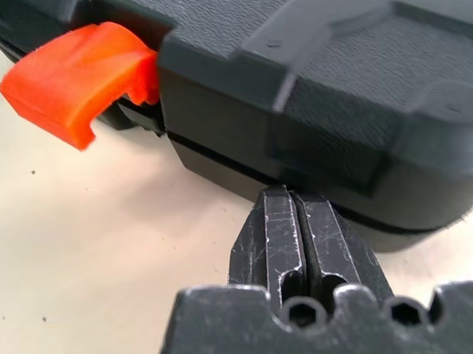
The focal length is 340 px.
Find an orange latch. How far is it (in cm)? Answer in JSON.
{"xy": [64, 84], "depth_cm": 8.4}
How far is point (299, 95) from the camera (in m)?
0.080
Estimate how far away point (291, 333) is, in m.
0.045
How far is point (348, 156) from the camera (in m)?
0.080
